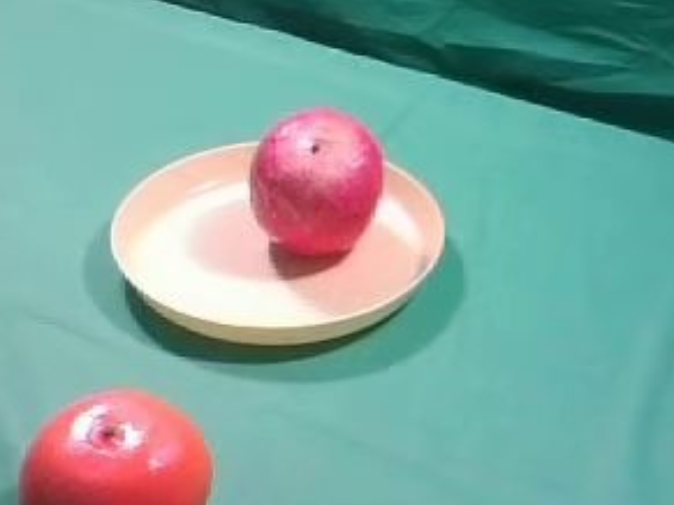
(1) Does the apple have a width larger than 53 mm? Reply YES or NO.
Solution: YES
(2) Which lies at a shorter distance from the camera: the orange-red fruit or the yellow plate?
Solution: The orange-red fruit
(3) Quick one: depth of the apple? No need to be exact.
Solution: 614 mm
